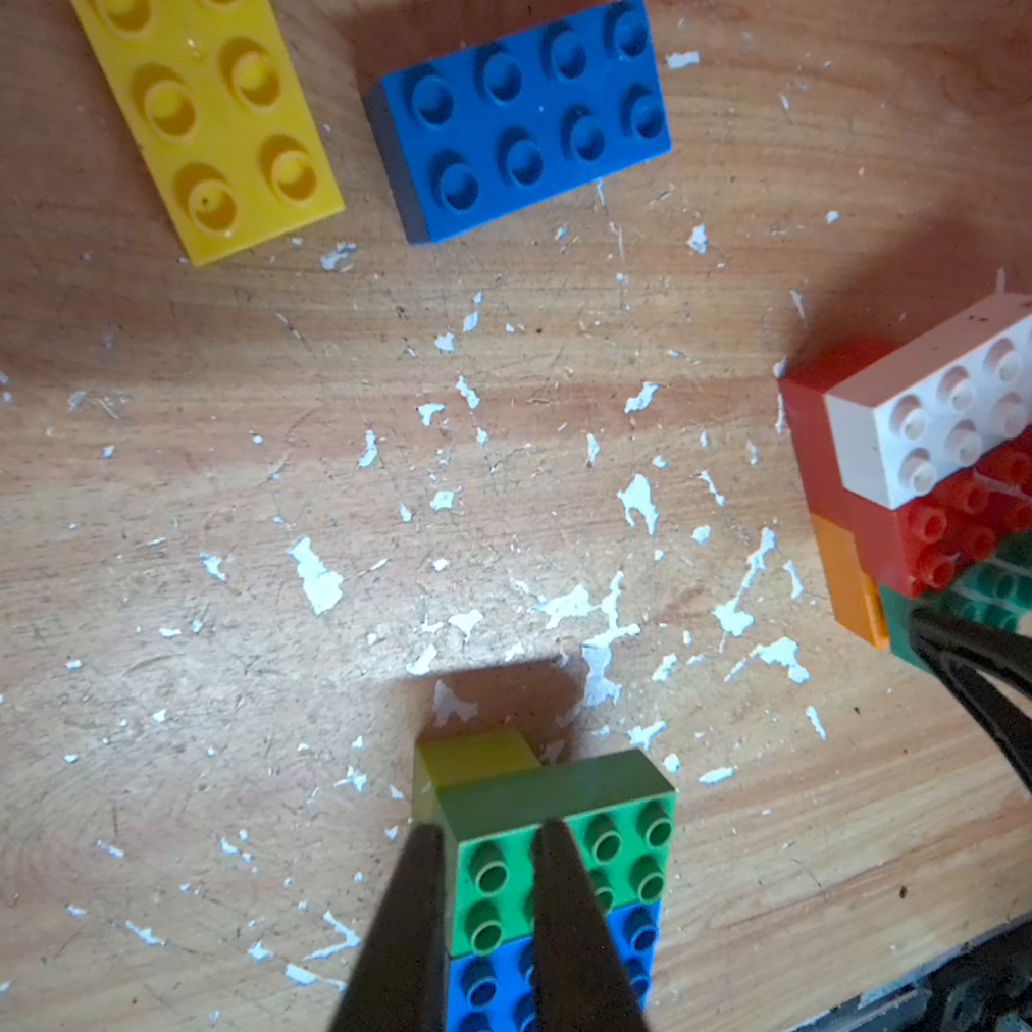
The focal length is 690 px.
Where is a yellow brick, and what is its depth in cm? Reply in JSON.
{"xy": [174, 11], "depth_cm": 12.0}
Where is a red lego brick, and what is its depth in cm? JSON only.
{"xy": [922, 543], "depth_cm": 20.1}
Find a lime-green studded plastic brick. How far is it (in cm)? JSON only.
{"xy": [610, 797], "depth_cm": 18.2}
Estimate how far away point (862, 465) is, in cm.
20.0
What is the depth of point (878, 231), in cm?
21.9
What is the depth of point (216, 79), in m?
0.12
